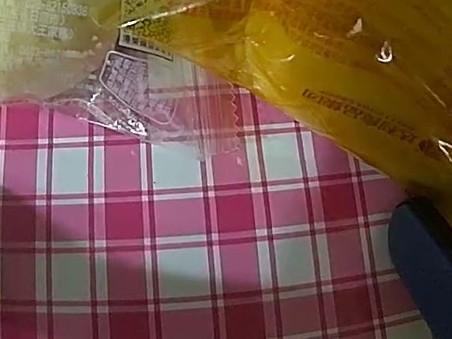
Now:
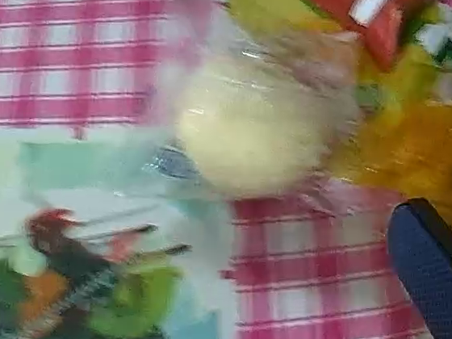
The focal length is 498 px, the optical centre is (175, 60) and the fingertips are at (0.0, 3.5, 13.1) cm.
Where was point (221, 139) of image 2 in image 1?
out of view
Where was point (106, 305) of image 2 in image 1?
out of view
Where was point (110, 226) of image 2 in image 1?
out of view
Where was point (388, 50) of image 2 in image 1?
out of view
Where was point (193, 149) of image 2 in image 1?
out of view
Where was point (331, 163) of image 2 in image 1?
[97, 32]
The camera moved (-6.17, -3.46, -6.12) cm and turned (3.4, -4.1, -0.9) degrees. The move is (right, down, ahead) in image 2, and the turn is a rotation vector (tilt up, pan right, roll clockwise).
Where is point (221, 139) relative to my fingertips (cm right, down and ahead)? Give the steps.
In image 1: out of view, so can't triangulate
Depth by eye ≈ 16.1 cm
Right of the camera = (x − centre x) × depth ÷ focal length = (221 − 175) × 16.1 ÷ 498 = 1.5 cm
Down from the camera = (y − centre y) × depth ÷ focal length = (139 − 60) × 16.1 ÷ 498 = 2.6 cm
From the fingertips = (right, down, depth) − fingertips = (1.5, 2.6, 16.1) − (0.0, 3.5, 13.1) = (1.5, -0.9, 3.0) cm
Between the fingers? no
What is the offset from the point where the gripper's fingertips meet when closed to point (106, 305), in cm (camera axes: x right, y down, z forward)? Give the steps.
In image 1: out of view, so can't triangulate
Depth by eye ≈ 16.9 cm
Right of the camera ≈ -2.6 cm
Down from the camera ≈ 9.2 cm
From the fingertips = (right, down, depth) − fingertips = (-2.6, 9.2, 16.9) − (0.0, 3.5, 13.1) = (-2.6, 5.7, 3.8) cm
Between the fingers? no
